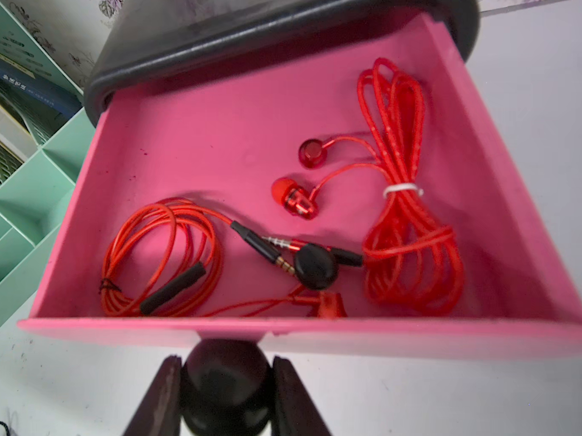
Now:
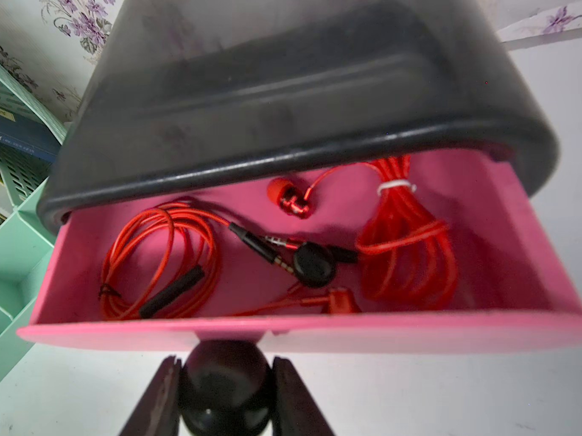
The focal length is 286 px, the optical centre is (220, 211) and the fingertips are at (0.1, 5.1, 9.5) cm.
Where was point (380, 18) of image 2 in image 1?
out of view
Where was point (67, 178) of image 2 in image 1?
[111, 60]
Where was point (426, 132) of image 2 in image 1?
out of view
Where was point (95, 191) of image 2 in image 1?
[138, 65]
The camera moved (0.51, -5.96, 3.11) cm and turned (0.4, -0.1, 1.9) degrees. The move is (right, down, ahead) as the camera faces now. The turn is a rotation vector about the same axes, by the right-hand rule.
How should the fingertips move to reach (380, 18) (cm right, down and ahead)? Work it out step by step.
In image 1: out of view, so can't triangulate
Depth: about 9.8 cm
Right of the camera: about 5.5 cm
Down from the camera: about -6.2 cm
From the fingertips = (right, down, depth) - fingertips = (5.5, -6.2, 9.8) - (0.1, 5.1, 9.5) = (5.4, -11.3, 0.3) cm
Would the fingertips close on that exact spot? no
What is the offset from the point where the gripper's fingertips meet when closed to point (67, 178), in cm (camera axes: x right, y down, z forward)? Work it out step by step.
In image 1: (111, 60)
Lens distortion: small, but non-square pixels can throw off triangulation
Depth: about 12.4 cm
Right of the camera = (x - centre x) * depth / focal length = (67 - 220) * 12.4 / 286 = -6.6 cm
Down from the camera = (y - centre y) * depth / focal length = (178 - 211) * 12.4 / 286 = -1.4 cm
From the fingertips = (right, down, depth) - fingertips = (-6.6, -1.4, 12.4) - (0.1, 5.1, 9.5) = (-6.7, -6.5, 2.9) cm
Would the fingertips close on that exact spot? no
